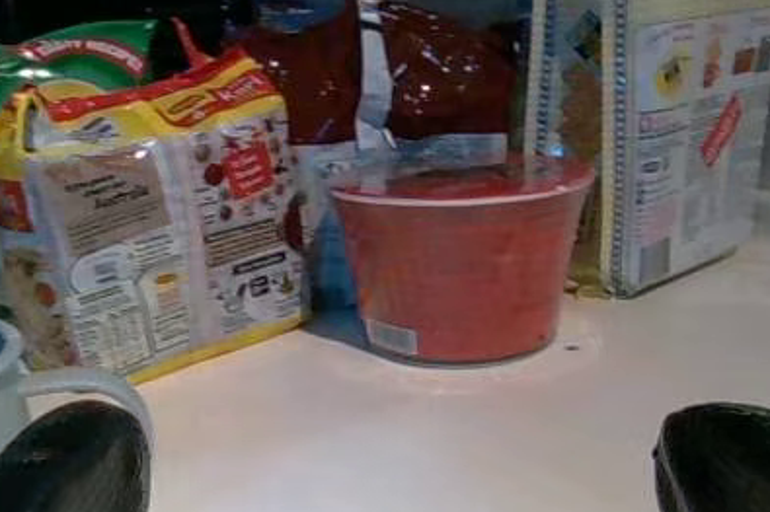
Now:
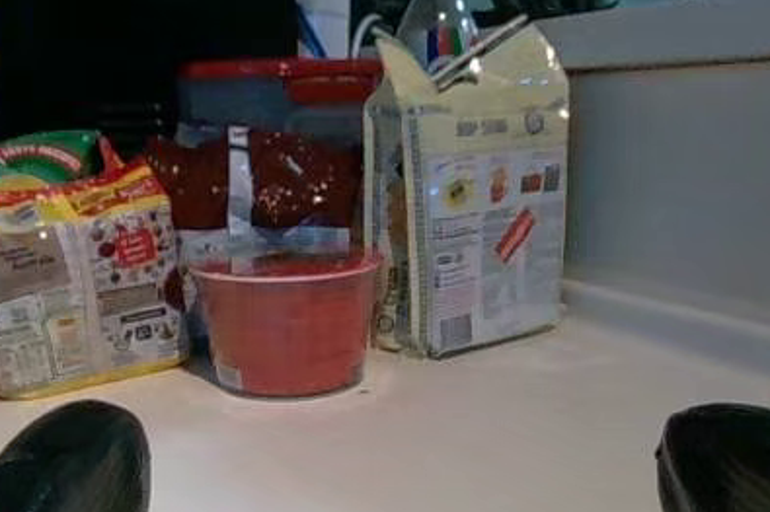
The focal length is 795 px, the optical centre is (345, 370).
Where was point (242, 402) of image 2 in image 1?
[418, 371]
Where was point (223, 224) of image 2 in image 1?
[350, 135]
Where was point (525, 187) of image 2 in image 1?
[737, 67]
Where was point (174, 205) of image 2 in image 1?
[289, 110]
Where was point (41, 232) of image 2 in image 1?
[134, 152]
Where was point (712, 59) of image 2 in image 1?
out of view
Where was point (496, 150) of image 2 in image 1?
[715, 15]
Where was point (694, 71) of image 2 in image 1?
out of view
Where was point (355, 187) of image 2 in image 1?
[510, 78]
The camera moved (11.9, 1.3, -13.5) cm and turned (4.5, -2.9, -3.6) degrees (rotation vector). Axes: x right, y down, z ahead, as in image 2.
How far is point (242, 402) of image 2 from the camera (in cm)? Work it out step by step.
In image 1: (418, 371)
Lens distortion: small
Corrected for the turn = (418, 371) rotated by (-4.5, 2.9, 3.6) degrees = (457, 440)
Shift in x = 457 - 242 = 215 px
Pixels from centre = 457 - 345 = 112 px
Depth = (focal length * move right - pixels from centre * move ahead) / shift = (795 * 11.9 - 112 * (-13.5)) / 215 = (9460.5 - (-1512)) / 215 = 10972.5 / 215 = 51.0 cm
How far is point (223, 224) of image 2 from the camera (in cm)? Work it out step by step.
In image 1: (350, 135)
Lens distortion: small
Corrected for the turn = (350, 135) rotated by (-4.5, 2.9, 3.6) degrees = (402, 203)
Shift in x = 402 - 223 = 179 px
Pixels from centre = 402 - 345 = 57 px
Depth = (focal length * move right - pixels from centre * move ahead) / shift = (795 * 11.9 - 57 * (-13.5)) / 179 = (9460.5 - (-769.5)) / 179 = 10230 / 179 = 57.2 cm
